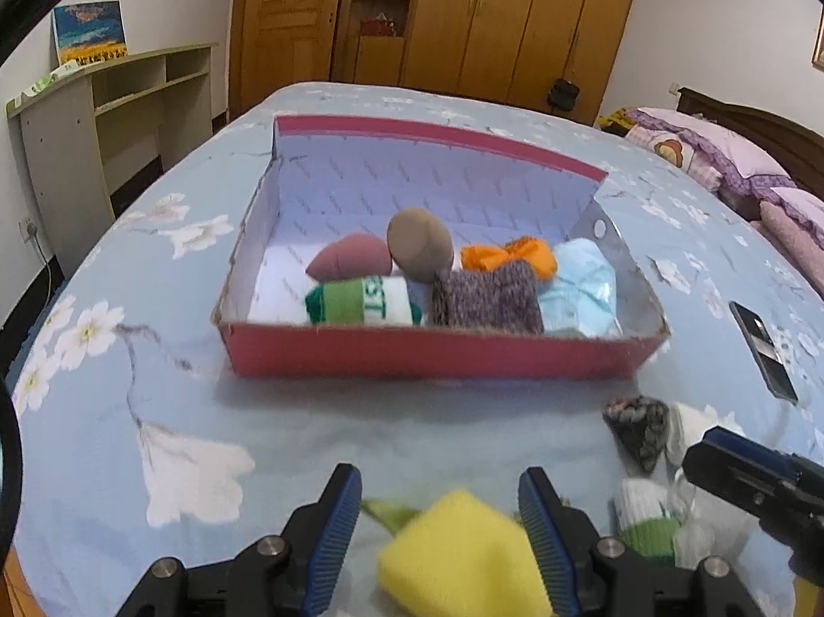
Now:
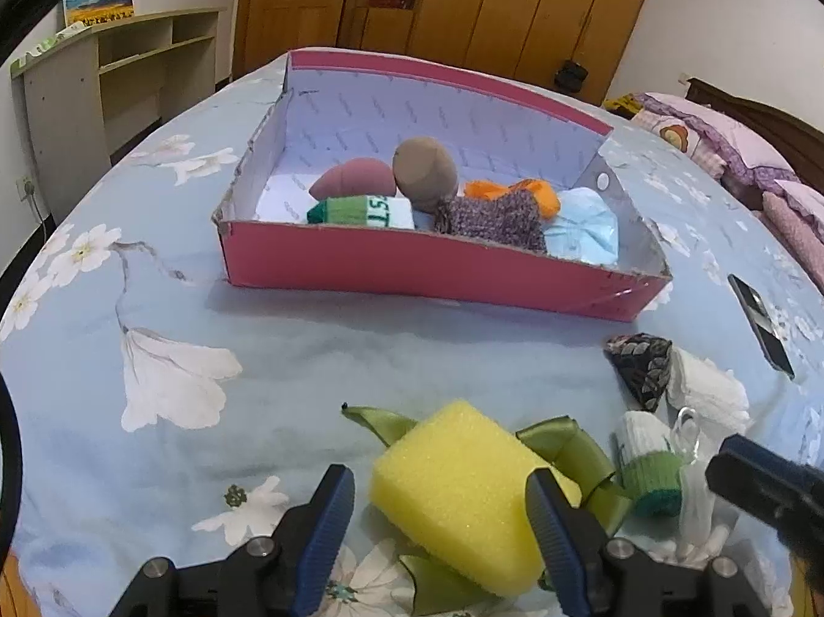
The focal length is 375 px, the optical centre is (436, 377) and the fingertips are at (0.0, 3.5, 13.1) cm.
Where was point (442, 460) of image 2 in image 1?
[444, 543]
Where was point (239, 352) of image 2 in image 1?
[251, 448]
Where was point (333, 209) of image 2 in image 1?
[330, 300]
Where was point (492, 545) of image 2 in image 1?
[491, 613]
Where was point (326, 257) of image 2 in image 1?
[326, 352]
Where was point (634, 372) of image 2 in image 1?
[632, 437]
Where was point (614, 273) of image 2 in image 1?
[611, 343]
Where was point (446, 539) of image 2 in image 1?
[450, 612]
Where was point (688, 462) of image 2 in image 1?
[683, 523]
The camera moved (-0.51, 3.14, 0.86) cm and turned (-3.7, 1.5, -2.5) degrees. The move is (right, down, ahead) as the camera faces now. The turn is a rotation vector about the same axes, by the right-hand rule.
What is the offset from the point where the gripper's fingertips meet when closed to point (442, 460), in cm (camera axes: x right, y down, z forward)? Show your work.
Same point in image 1: (444, 543)
Lens distortion: too large to triangulate
Depth by eye ≈ 12.6 cm
Right of the camera = (x - centre x) * depth / focal length = (442 - 436) * 12.6 / 375 = 0.2 cm
Down from the camera = (y - centre y) * depth / focal length = (460 - 377) * 12.6 / 375 = 2.8 cm
From the fingertips = (right, down, depth) - fingertips = (0.2, 2.8, 12.6) - (0.0, 3.5, 13.1) = (0.2, -0.7, -0.5) cm
Between the fingers? yes
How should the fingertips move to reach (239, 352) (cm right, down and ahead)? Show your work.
Same point in image 1: (251, 448)
Lens distortion: too large to triangulate
Depth by eye ≈ 15.9 cm
Right of the camera ≈ -9.3 cm
Down from the camera ≈ -1.2 cm
From the fingertips = (right, down, depth) - fingertips = (-9.3, -1.2, 15.9) - (0.0, 3.5, 13.1) = (-9.3, -4.7, 2.8) cm
Between the fingers? no
